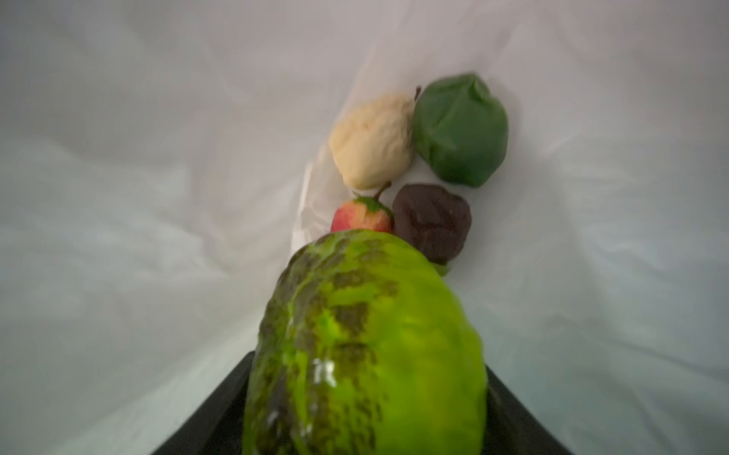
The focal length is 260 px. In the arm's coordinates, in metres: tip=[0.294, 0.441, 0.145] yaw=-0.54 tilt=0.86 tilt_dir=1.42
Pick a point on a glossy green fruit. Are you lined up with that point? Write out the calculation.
Glossy green fruit: at (366, 347)
Where the gripper would land if lowered straight down: (362, 369)
Error right in the picture ≈ 0.017 m
Error up in the picture ≈ 0.011 m
Picture right, in the arm's axes = (cos(yaw), sin(yaw)) = (cos(-0.54), sin(-0.54)) = (0.858, -0.514)
Picture up, in the arm's axes = (-sin(yaw), cos(yaw)) = (0.514, 0.858)
Move = error right * picture right + error up * picture up = 0.017 * (0.858, -0.514) + 0.011 * (0.514, 0.858) = (0.020, 0.001) m
Goal = tip + move = (0.294, 0.441) + (0.020, 0.001) = (0.314, 0.442) m
Distance to move = sqrt(0.020^2 + 0.001^2) = 0.02002 m
Lined up (within 0.02 m)? 0.02002 >= 0.02, so no
